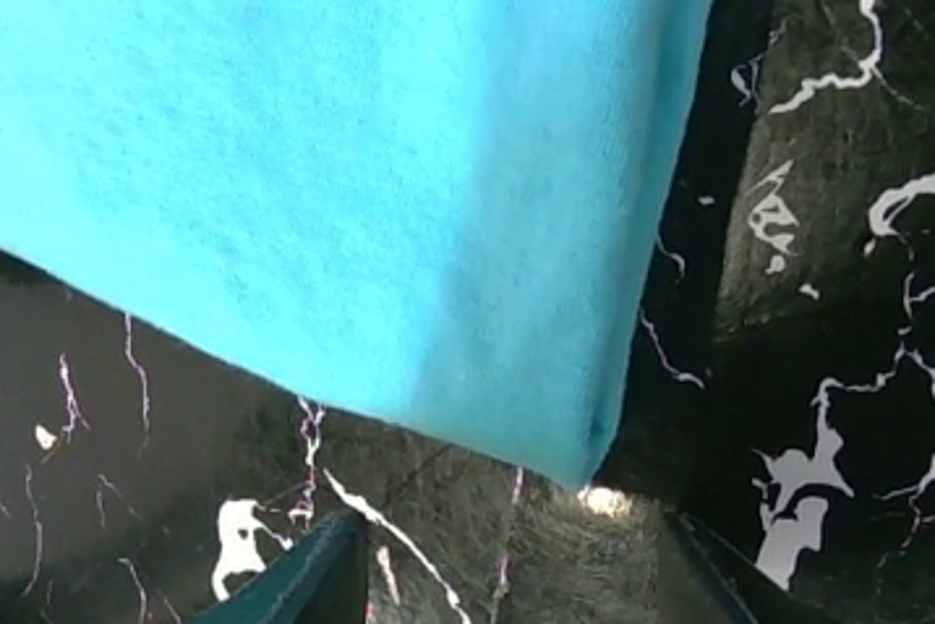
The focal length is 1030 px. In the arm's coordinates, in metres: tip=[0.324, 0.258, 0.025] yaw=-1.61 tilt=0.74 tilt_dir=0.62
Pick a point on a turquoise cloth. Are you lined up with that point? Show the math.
Turquoise cloth: pixel (306, 61)
Spot straight below the gripper: (554, 505)
Offset right in the image ≈ -0.028 m
Offset up in the image ≈ 0.067 m
Image right, in the arm's axes = (cos(yaw), sin(yaw)) = (cos(-1.61), sin(-1.61)) = (-0.039, -0.999)
Image up, in the arm's axes = (-sin(yaw), cos(yaw)) = (0.999, -0.039)
Move = offset right × image right + offset up × image up = -0.028 × (-0.039, -0.999) + 0.067 × (0.999, -0.039) = (0.068, 0.025) m
New position = tip + move = (0.324, 0.258) + (0.068, 0.025) = (0.392, 0.283) m
Length of the move = √(0.068² + 0.025²) = 0.072 m
Lined up (within 0.02 m)? 0.072 ≥ 0.02, so no
